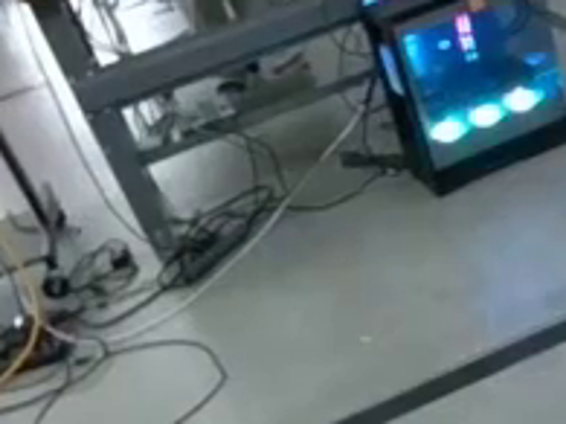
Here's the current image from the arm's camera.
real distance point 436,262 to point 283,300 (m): 0.4
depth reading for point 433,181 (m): 2.7
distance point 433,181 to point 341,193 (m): 0.3
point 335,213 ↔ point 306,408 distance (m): 0.9
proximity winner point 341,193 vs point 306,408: point 306,408
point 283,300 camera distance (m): 2.5
